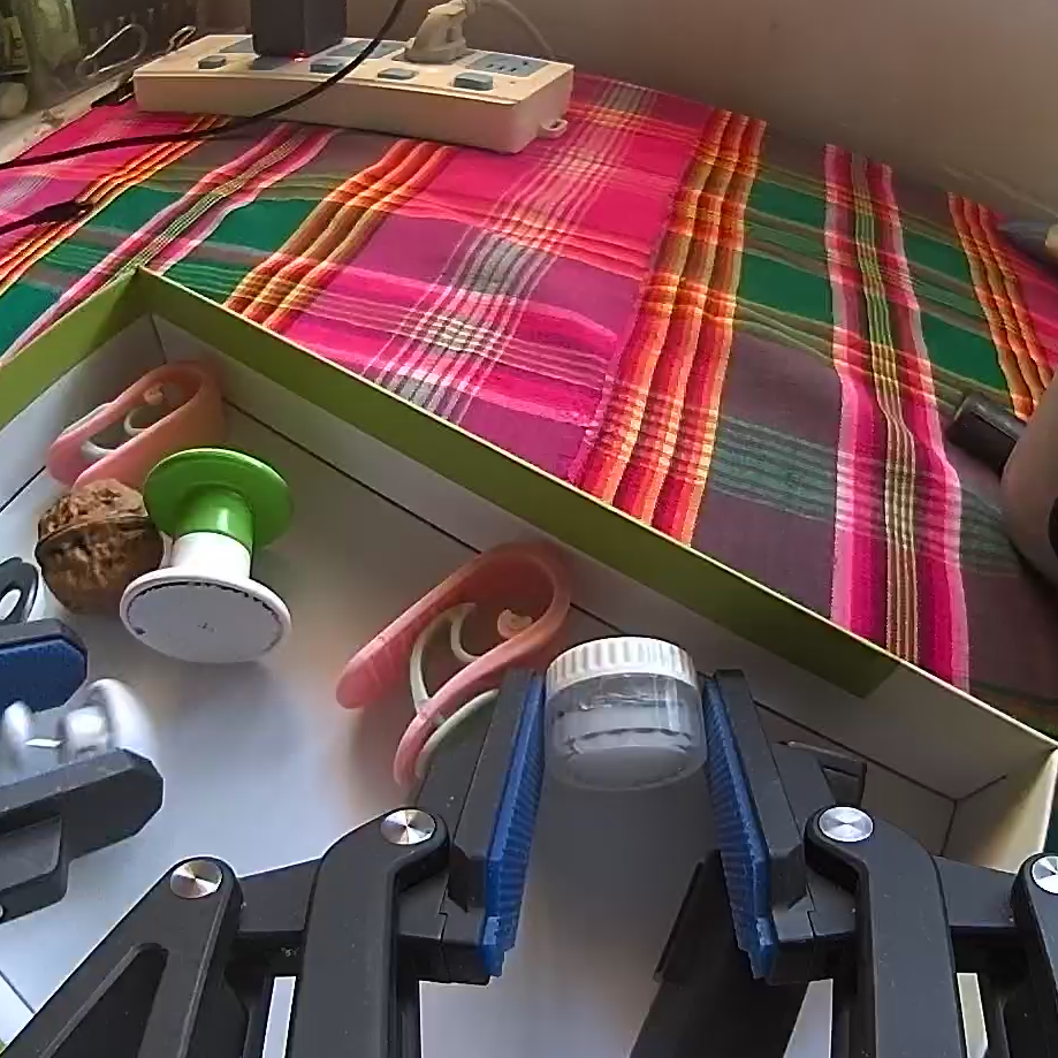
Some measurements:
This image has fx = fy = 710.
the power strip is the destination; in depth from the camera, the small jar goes farther
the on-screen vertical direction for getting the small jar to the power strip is up
